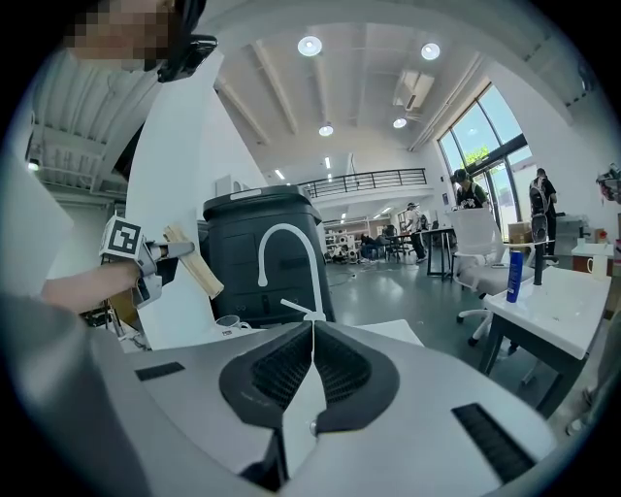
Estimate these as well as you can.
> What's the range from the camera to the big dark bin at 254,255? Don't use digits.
fifty-eight centimetres
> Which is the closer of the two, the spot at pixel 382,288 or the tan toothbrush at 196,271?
the tan toothbrush at 196,271
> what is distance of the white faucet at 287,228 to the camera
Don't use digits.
thirty-six centimetres
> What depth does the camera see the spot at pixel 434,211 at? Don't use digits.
four hundred eighty-one centimetres
